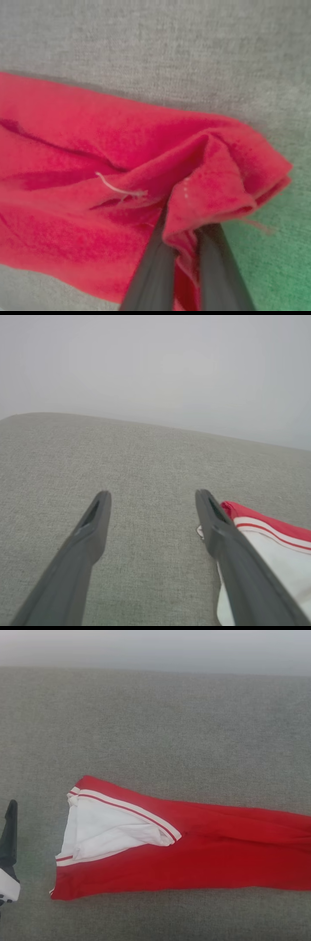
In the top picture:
how far the surface at [157, 135] from the surface at [184, 56]
No need to be exact. Reply in plain English.
Taking depth into account, the surface at [157, 135] and the surface at [184, 56] are 34 mm apart.

what depth is the surface at [184, 56] at
No need to be exact. Reply in plain English.
Along the camera's viewing axis, the surface at [184, 56] is 84 mm out.

Who's closer to the camera, the surface at [78, 300] or the surface at [308, 290]? Reply in plain English.
In the depth comparison of the surface at [78, 300] and the surface at [308, 290], the closer one is the surface at [308, 290].

is the surface at [286, 79] nearer to camera compared to the surface at [77, 65]
Return a boolean.
true

Does the surface at [173, 127] sit beyond the 40 mm mark from the camera? Return a boolean.
true

